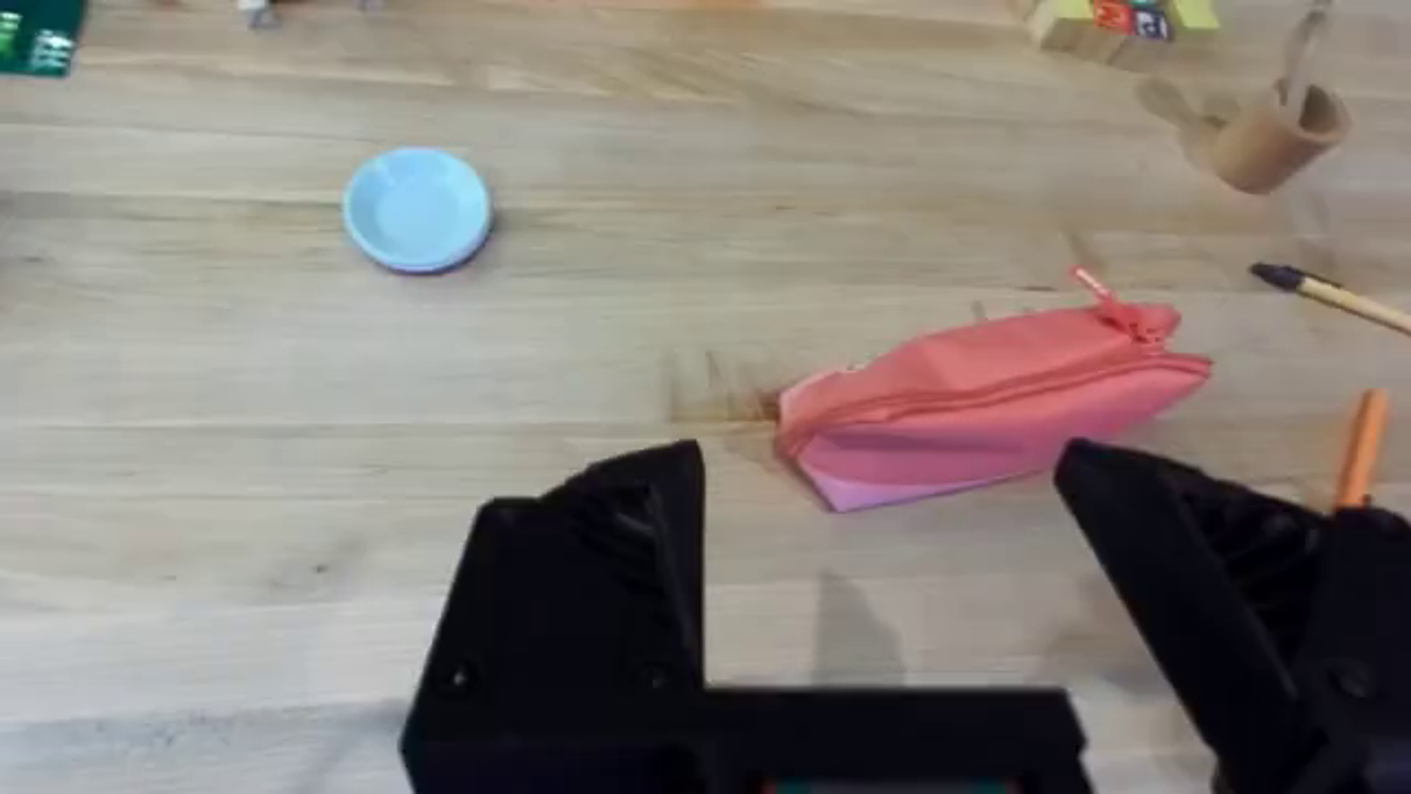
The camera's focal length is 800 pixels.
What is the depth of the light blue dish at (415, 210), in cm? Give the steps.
Actual size ~ 8.2 cm
Opposite edges: (342, 210), (492, 210)
Size in the image = 492 - 342 = 150 px
Distance = focal length * actual size / size in the image = 800 * 8.2 / 150 = 43.7 cm
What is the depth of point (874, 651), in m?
0.426
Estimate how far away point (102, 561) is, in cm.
38.3
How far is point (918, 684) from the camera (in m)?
0.423
